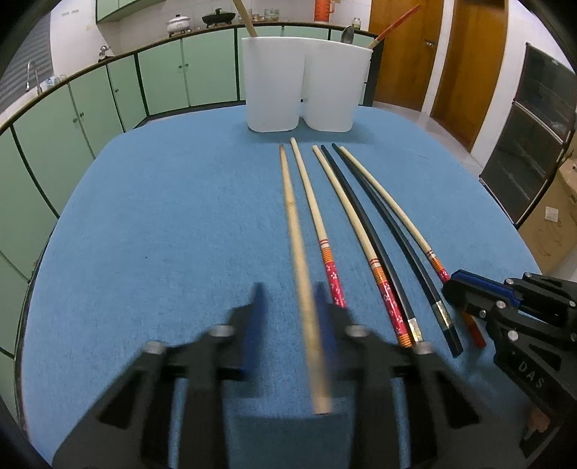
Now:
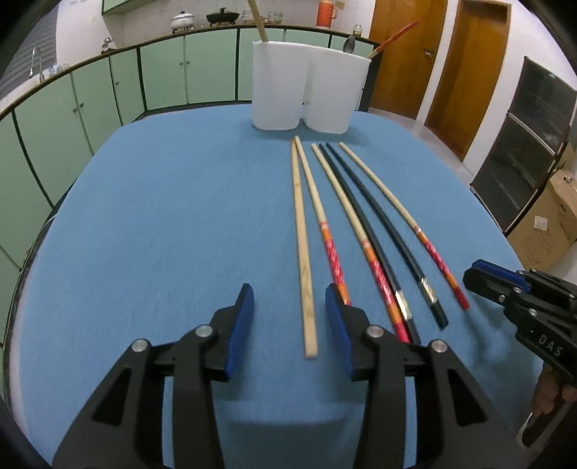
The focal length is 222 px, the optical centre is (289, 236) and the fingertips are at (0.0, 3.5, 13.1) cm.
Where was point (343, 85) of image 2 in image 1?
[343, 79]
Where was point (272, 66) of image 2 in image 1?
[263, 62]
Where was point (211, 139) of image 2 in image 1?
[206, 145]
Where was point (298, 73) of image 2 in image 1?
[294, 68]
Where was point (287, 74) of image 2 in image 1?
[282, 69]
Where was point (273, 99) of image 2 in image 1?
[268, 97]
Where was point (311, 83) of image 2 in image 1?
[308, 78]
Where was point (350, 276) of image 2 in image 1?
[353, 286]
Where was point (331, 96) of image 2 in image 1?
[331, 92]
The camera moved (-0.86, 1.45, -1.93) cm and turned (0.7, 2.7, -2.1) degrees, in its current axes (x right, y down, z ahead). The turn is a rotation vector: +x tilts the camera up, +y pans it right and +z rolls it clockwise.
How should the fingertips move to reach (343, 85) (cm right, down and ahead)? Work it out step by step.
In image 1: (343, 79)
Lens distortion: too large to triangulate
Depth ≈ 23.0 cm
Right of the camera ≈ 6.9 cm
Down from the camera ≈ -19.4 cm
Offset = (right, down, depth) − fingertips = (6.9, -19.4, 23.0) − (0.0, 3.5, 13.1) = (6.9, -22.9, 9.9) cm
Between the fingers? no
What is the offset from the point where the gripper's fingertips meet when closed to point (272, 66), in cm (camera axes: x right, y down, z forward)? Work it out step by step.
In image 1: (263, 62)
Lens distortion: noticeable, but triangulation still works here
Without the rotation = (263, 62) rotated by (-0.7, -2.7, 2.1) degrees = (259, 64)
Shift in x = 259 − 272 = -13 px
Pixels from centre = 259 − 289 = -30 px
Depth = (focal length × move right − pixels from centre × move ahead) / shift = (222 × (-0.86) − (-30) × (-1.93)) / (-13) = (-190.92 − 57.9) / (-13) = -248.82 / (-13) = 19.1 cm
Right of the camera ≈ -2.0 cm
Down from the camera ≈ -18.8 cm
Offset = (right, down, depth) − fingertips = (-2.0, -18.8, 19.1) − (0.0, 3.5, 13.1) = (-2.0, -22.3, 6.0) cm
Between the fingers? no
